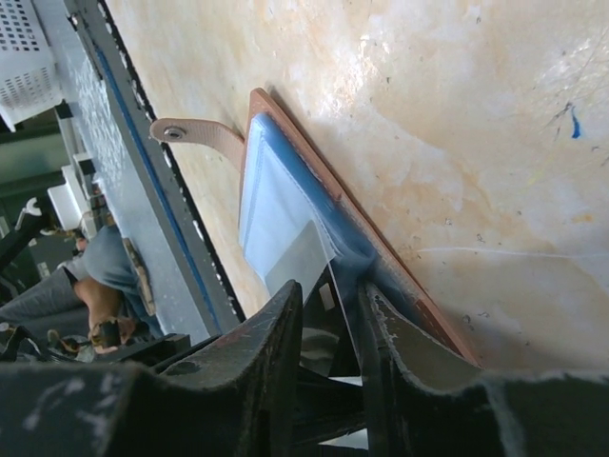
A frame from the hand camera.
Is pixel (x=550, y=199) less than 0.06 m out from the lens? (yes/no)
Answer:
No.
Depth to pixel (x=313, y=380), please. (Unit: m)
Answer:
About 0.151 m.
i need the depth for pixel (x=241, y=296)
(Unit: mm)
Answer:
About 303 mm.
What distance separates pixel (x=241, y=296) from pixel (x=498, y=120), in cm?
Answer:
About 24.6 cm.
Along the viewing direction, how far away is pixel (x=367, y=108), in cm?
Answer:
About 11.8 cm.
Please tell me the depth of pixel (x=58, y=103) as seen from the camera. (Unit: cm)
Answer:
About 87.5 cm.
